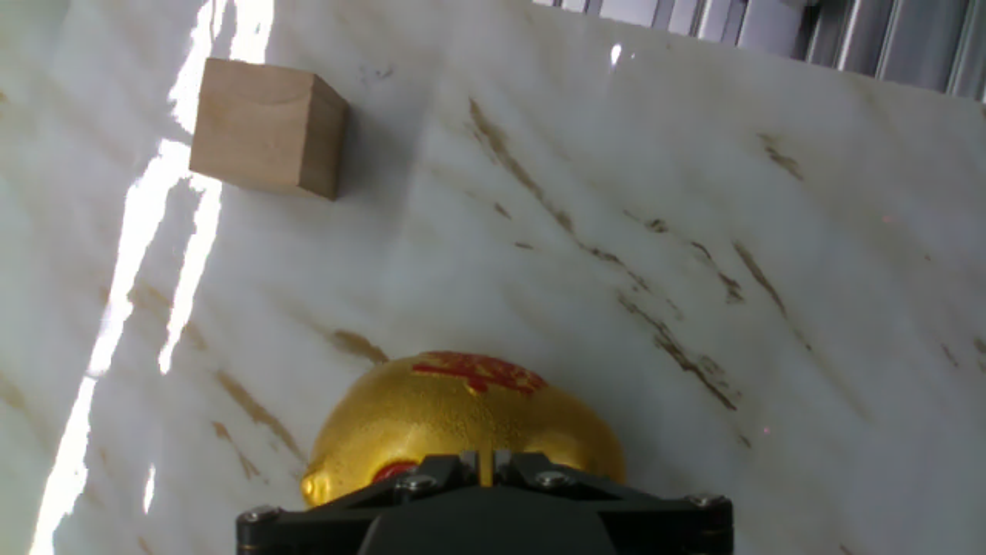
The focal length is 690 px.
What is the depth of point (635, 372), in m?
0.396
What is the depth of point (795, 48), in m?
0.394
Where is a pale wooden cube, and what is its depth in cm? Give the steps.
Pixel: (271, 110)
Edges: (197, 119), (342, 138)
Span in the image = sqrt((342 - 197)^2 + (138 - 119)^2) = 146 px
Real span: about 7.7 cm
Depth = focal length * real span / span in the image = 690 * 7.7 / 146 = 36.4 cm
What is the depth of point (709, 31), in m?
0.398
